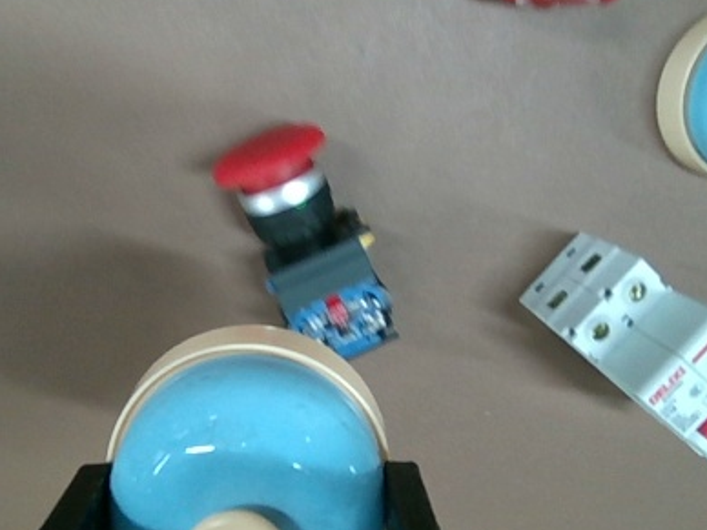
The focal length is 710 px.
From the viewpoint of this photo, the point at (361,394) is 15.6 centimeters away.
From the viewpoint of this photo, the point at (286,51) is 23.4 centimeters away.
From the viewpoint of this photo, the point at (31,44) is 21.6 centimeters away.
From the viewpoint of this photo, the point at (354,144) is 24.9 centimeters away.
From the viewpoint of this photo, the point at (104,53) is 22.2 centimeters away.
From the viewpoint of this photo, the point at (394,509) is 13.8 centimeters away.
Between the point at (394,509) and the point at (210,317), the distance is 13.6 centimeters.
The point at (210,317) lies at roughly 25.6 centimeters from the camera.
